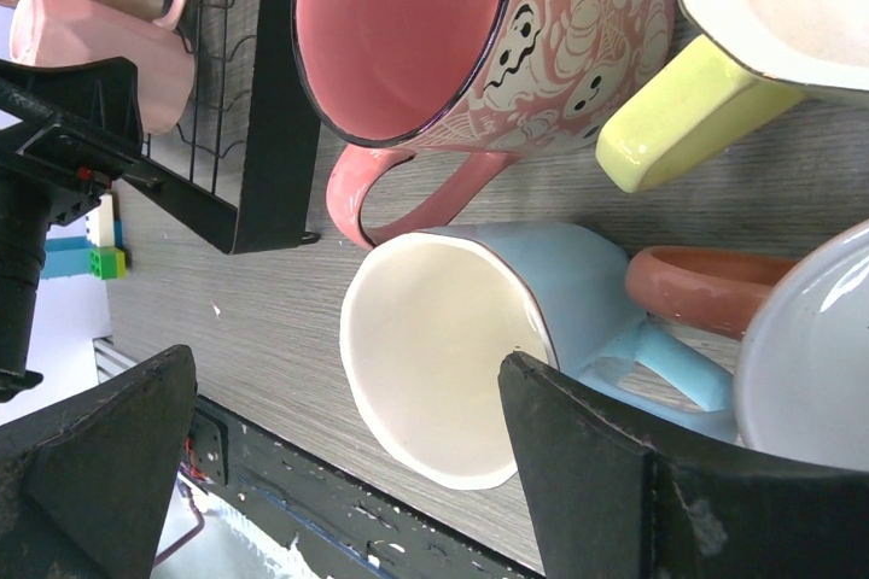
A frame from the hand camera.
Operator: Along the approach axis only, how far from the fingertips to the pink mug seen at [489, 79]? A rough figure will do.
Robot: approximately 2 in
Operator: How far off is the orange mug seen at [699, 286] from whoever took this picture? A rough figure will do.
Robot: approximately 5 in
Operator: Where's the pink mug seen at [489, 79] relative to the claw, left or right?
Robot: right
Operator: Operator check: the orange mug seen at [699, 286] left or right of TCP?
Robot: right
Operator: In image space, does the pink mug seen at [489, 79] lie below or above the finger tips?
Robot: above
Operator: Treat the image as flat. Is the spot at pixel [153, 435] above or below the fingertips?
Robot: below
